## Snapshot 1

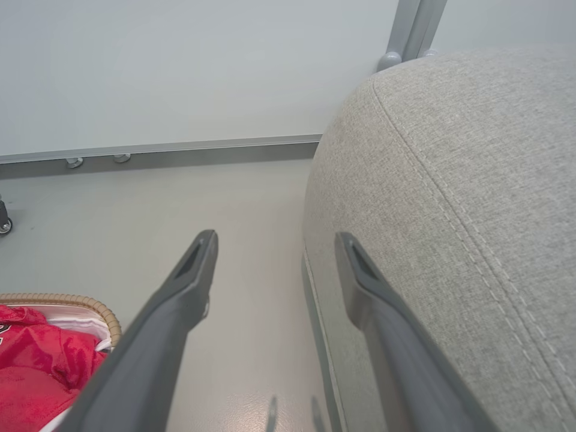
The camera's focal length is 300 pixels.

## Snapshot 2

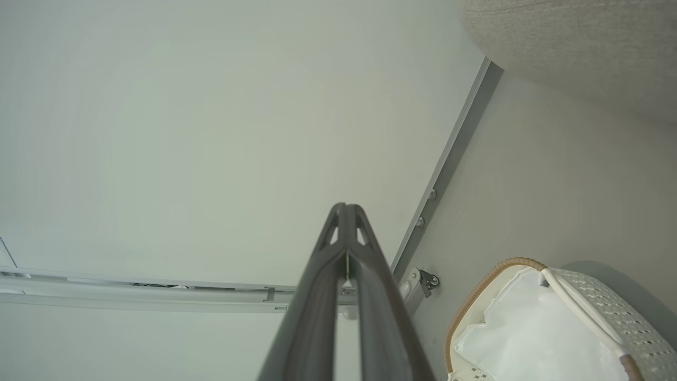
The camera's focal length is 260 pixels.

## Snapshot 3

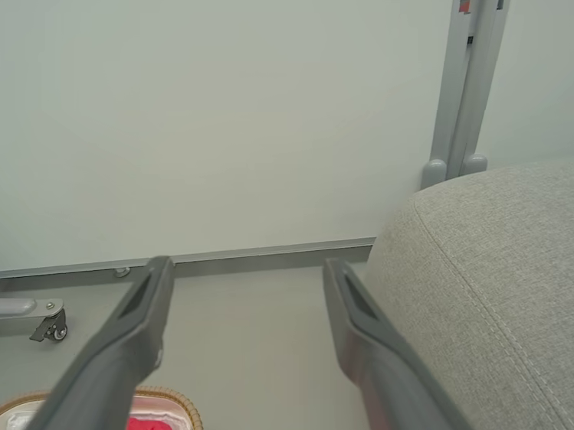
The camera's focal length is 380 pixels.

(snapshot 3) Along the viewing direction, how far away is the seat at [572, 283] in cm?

around 27.9 cm

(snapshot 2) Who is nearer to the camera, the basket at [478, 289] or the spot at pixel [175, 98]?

the basket at [478, 289]

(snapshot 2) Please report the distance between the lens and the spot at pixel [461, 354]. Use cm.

around 48.4 cm

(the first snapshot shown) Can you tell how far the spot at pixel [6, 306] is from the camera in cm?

around 29.4 cm

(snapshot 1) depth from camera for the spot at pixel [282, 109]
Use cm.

around 56.8 cm

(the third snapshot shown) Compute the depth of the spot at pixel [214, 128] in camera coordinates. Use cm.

around 64.6 cm

